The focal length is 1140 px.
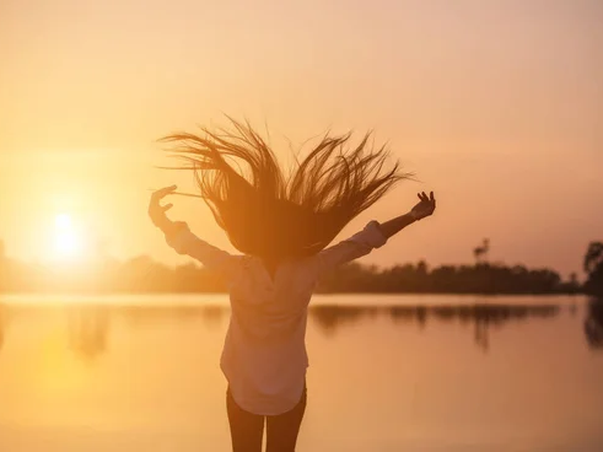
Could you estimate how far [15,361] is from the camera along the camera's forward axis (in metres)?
18.2

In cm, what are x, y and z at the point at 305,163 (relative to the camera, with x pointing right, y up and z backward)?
(2, 31, -572)

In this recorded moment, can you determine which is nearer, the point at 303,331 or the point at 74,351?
the point at 303,331

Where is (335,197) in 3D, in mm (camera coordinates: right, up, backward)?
(171, 143, -5686)

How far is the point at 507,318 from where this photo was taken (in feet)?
117

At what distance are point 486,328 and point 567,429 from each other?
58.0 feet

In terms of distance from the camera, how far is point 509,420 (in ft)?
38.4

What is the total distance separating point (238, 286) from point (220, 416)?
6.64 metres

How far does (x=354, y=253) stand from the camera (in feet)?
18.0

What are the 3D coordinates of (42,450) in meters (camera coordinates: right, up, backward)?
(-2.21, -1.91, -9.81)

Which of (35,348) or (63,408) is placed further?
(35,348)

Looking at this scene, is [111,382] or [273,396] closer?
[273,396]

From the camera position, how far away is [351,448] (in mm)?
9909

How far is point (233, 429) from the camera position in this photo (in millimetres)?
5470

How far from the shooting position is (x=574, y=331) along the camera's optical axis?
27315mm

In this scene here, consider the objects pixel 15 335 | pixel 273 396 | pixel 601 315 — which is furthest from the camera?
pixel 601 315

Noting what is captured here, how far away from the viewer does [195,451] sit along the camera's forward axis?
9.69 meters

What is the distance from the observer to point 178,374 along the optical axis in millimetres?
15792

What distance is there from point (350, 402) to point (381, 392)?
40.1 inches

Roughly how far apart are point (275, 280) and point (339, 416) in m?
6.65

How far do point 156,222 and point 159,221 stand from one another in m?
0.03

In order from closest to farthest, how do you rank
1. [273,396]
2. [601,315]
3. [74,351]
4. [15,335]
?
[273,396], [74,351], [15,335], [601,315]

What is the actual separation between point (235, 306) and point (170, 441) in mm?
5091
